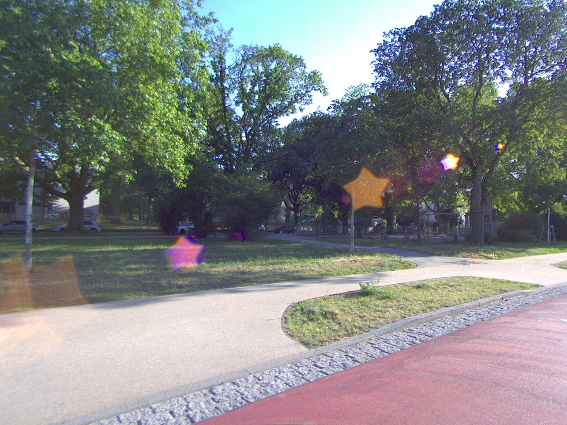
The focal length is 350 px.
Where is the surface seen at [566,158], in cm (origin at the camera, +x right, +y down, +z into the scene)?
(2483, -451, 2993)

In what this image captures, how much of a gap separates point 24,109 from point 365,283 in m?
7.98

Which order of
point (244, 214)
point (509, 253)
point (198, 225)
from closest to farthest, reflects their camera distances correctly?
1. point (509, 253)
2. point (244, 214)
3. point (198, 225)

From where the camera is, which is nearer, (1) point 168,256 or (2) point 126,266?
(2) point 126,266

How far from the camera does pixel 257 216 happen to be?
20860 mm

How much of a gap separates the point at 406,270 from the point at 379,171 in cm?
453

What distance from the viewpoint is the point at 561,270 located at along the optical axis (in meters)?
11.9

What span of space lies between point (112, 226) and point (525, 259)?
146 ft

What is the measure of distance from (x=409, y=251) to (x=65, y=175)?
958 inches

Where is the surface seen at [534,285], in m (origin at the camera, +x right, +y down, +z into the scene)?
(6.33, 1.78, 8.62)

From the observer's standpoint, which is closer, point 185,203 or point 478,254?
point 478,254

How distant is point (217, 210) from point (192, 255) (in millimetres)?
7751

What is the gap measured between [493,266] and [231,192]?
1676 centimetres

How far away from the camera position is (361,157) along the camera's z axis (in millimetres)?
11837

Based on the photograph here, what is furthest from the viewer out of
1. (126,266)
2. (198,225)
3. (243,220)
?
(198,225)

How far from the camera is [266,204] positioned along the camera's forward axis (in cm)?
2111

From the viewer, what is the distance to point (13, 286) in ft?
22.1

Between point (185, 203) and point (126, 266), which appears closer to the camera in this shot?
point (126, 266)

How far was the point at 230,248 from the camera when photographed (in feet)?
54.5

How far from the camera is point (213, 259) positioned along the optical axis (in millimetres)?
12200

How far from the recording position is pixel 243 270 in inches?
375

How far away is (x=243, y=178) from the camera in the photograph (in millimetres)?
24554

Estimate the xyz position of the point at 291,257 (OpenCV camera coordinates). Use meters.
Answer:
(0.31, 1.57, 12.66)
